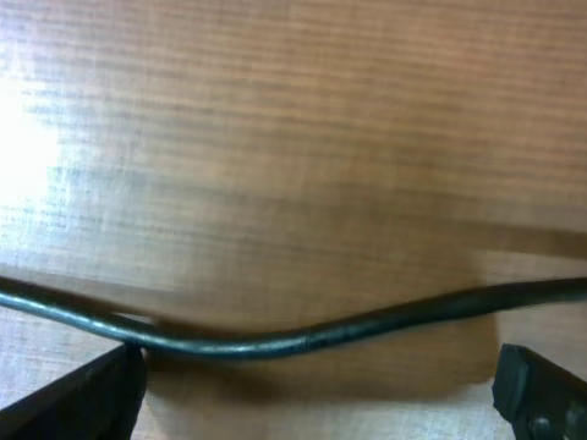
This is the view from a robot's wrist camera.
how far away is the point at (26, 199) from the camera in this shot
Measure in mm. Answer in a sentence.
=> The point at (26, 199) sits 100 millimetres from the camera.
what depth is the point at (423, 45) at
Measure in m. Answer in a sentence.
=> The point at (423, 45) has a depth from the camera of 0.094 metres.
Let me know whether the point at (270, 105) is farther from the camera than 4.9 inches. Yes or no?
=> No
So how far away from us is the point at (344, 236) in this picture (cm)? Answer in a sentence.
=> The distance from the camera to the point at (344, 236) is 9.7 centimetres.
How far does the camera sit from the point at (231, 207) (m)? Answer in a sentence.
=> From the viewpoint of this photo, the point at (231, 207) is 0.098 metres away.
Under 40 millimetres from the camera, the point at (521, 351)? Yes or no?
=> No
